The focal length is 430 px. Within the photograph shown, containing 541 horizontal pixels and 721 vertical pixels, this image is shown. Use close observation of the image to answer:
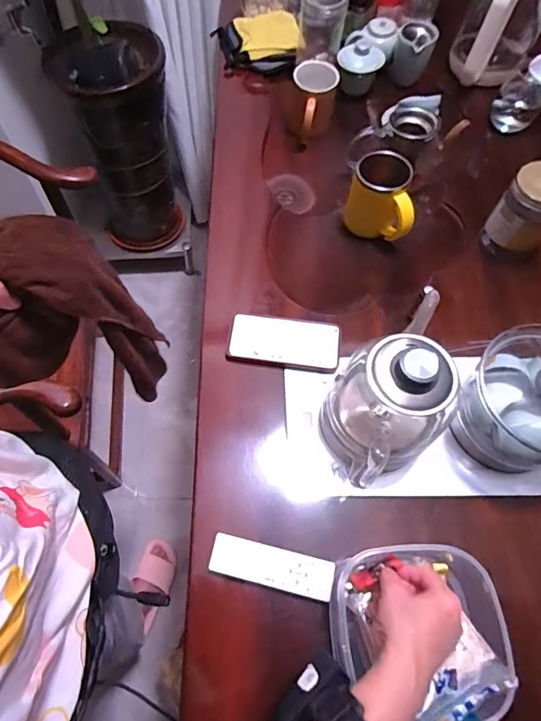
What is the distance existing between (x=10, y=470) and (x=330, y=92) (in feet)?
2.626

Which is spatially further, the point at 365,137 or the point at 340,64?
the point at 340,64

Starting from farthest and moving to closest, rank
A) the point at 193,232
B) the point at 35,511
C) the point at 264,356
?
the point at 193,232, the point at 264,356, the point at 35,511

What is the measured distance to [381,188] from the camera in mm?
686

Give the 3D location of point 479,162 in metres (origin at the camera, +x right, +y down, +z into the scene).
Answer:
(0.424, -0.401, 0.966)

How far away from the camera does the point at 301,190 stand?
837mm

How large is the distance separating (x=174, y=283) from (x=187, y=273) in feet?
0.208

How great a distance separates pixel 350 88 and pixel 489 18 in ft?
0.810

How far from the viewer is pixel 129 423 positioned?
137.9 cm

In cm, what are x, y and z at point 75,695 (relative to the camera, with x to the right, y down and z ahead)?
(-16.3, 27.8, 32.2)

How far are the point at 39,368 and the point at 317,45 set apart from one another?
97.6 centimetres

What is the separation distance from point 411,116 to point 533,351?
0.453 meters

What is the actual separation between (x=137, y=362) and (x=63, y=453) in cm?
13.1

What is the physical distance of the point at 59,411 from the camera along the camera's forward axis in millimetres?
687

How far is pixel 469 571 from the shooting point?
504 mm

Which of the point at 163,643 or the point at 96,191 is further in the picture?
the point at 96,191

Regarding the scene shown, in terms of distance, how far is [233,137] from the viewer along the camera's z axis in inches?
61.40

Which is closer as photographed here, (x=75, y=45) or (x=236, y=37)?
(x=236, y=37)

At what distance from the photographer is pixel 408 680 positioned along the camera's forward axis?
333mm

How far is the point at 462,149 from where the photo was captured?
0.952 metres

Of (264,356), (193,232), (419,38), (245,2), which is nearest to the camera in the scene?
(264,356)

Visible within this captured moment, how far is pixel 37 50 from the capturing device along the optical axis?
111.2cm

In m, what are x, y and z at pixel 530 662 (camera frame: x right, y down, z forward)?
(0.280, 0.334, 0.472)
